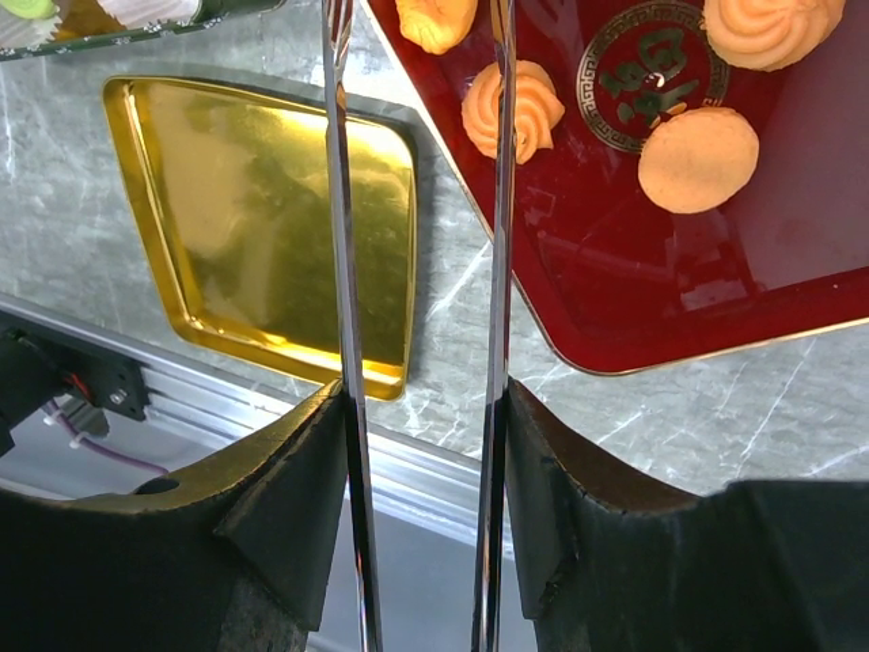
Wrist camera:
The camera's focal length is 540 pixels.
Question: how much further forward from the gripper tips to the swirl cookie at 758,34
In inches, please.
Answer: 4.2 in

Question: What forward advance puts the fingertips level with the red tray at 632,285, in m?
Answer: 0.096 m

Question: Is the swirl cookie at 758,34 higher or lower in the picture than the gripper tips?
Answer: higher

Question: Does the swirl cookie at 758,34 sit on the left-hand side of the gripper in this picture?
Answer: no

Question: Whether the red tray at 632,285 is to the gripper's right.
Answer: yes

